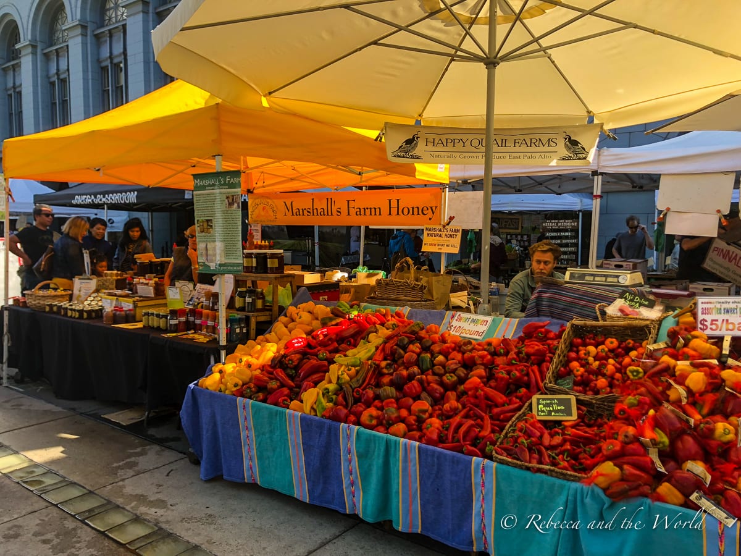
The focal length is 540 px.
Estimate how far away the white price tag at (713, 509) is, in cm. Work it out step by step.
Opposite edges: (692, 494), (733, 524)
Physical size ≈ 19.6 cm
Apparent size = sqrt((733 - 692)^2 + (524 - 494)^2) = 51 px
Distance from the camera = focal length * physical size / apparent size = 540 * 19.6 / 51 = 207.5 cm
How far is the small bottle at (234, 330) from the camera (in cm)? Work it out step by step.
Opposite edges: (233, 313), (233, 343)
Physical size ≈ 25.3 cm
Apparent size = 343 - 313 = 30 px
Distance from the camera = focal length * physical size / apparent size = 540 * 25.3 / 30 = 455.4 cm
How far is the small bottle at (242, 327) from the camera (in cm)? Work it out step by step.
Opposite edges: (242, 315), (243, 344)
Physical size ≈ 24.9 cm
Apparent size = sqrt((243 - 242)^2 + (344 - 315)^2) = 29 px
Distance from the camera = focal length * physical size / apparent size = 540 * 24.9 / 29 = 463.7 cm
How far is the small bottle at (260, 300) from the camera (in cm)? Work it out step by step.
Opposite edges: (259, 288), (259, 311)
Physical size ≈ 20.8 cm
Apparent size = 311 - 288 = 23 px
Distance from the camera = focal length * physical size / apparent size = 540 * 20.8 / 23 = 488.3 cm
